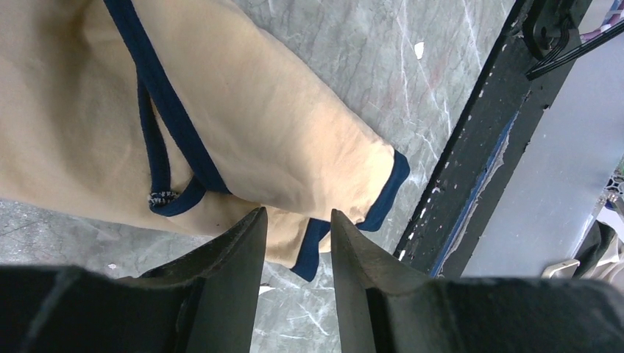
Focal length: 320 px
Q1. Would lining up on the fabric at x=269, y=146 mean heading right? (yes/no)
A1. no

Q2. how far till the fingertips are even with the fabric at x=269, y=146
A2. 0.019 meters

